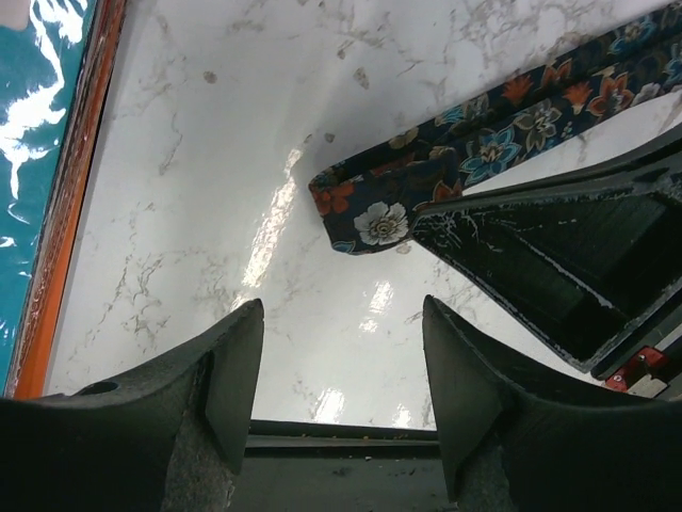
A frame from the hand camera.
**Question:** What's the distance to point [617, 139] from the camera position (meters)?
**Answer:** 0.299 m.

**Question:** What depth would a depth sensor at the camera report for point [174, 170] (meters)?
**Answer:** 0.197 m.

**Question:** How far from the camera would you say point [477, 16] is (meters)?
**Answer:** 0.224 m.

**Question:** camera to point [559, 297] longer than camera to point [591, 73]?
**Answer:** No.

